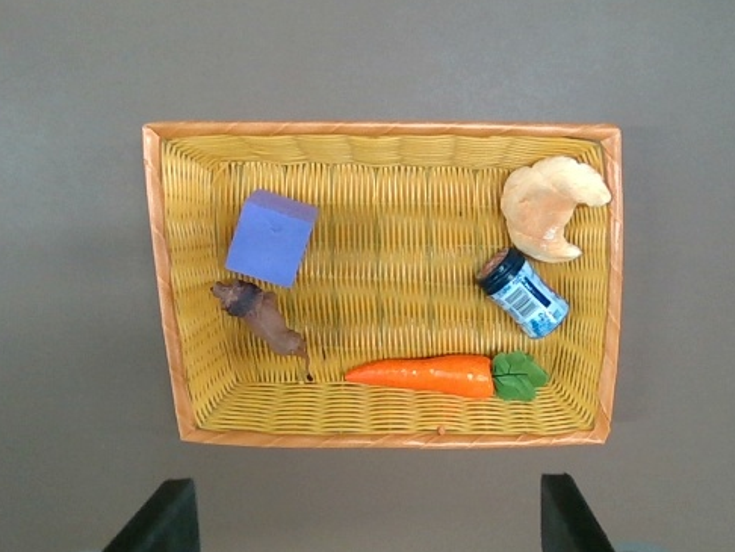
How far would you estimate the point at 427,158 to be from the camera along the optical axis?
0.519 meters

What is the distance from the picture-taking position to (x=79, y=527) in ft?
2.113

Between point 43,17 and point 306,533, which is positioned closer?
point 43,17

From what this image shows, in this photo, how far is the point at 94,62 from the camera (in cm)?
54.6

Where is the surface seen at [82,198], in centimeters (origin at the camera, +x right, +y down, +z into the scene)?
(-26.9, -7.3, 57.3)

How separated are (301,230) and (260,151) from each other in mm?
81

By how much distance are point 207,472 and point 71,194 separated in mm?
309

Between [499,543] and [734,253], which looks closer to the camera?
[734,253]

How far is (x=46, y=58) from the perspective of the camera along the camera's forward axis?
1.800 ft

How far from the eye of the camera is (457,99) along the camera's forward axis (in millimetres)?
530

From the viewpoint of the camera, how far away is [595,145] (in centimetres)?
47.5

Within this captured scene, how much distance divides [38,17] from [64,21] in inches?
0.90

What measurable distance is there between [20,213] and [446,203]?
407mm

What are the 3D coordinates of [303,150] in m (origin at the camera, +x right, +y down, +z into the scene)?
(-0.055, -0.109, 0.512)

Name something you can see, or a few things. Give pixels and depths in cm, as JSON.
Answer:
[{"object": "yellow wicker tray", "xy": [610, 286], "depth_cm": 49.3}]

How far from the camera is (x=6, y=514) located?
64.6 centimetres

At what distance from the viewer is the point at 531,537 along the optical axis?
61.4 centimetres
